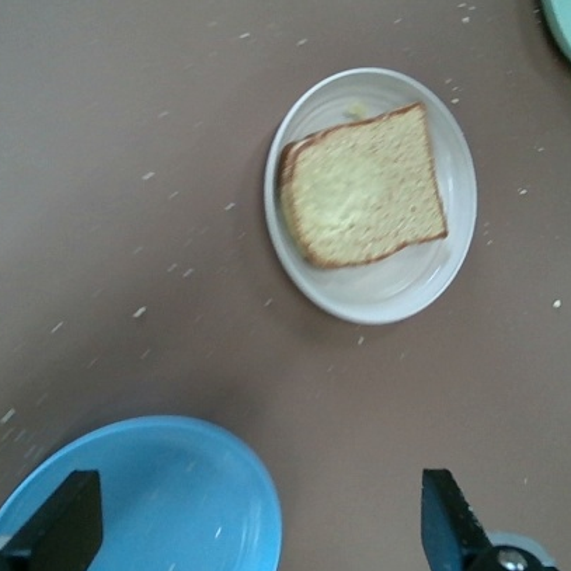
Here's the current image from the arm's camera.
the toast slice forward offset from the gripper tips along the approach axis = 26.6 cm
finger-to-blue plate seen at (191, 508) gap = 25.1 cm
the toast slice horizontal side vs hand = right
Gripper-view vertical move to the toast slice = up
